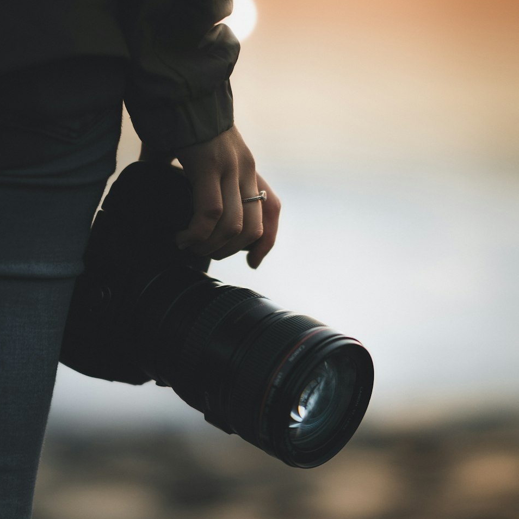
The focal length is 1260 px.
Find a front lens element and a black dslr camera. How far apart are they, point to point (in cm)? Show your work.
Front lens element: at (323, 402), depth ≈ 81.2 cm
Black dslr camera: at (208, 331), depth ≈ 79.8 cm
Offset across the image ≈ 8.7 cm
Depth offset = 81.2 - 79.8 = 1.4 cm
Total distance = √(offset across the image² + depth offset²) = √(8.7² + 1.4²) = 8.8 cm
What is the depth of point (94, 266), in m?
0.81
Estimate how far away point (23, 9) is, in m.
0.65
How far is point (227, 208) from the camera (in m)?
0.77
